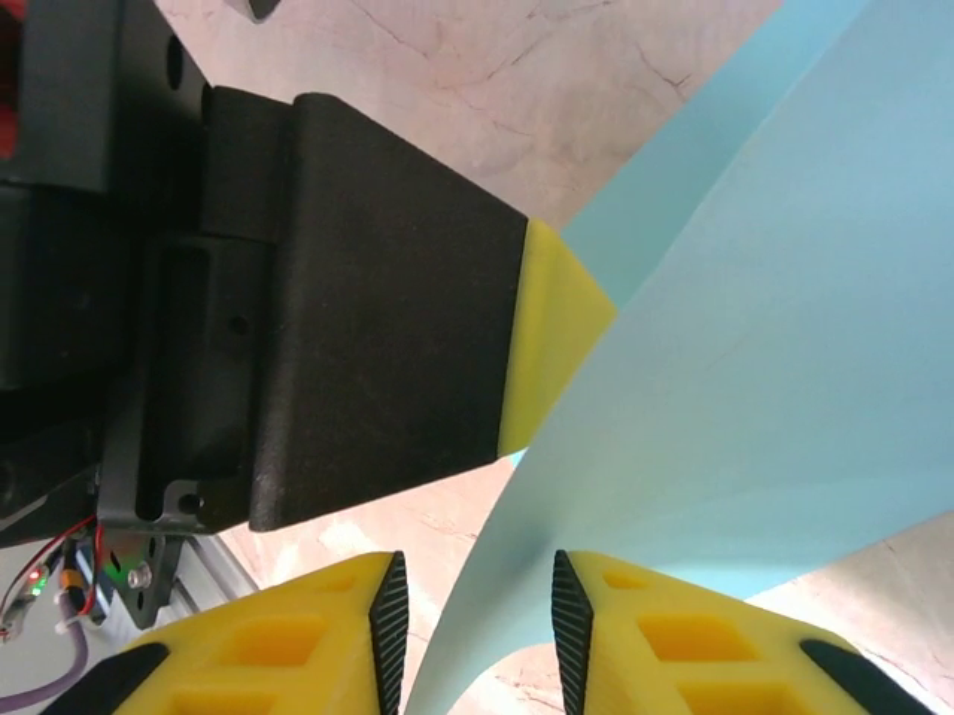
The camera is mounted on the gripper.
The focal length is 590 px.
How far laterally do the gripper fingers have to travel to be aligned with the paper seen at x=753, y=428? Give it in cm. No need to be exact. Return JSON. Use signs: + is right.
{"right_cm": 6}
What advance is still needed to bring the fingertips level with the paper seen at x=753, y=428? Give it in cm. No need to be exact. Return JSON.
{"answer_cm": 4}
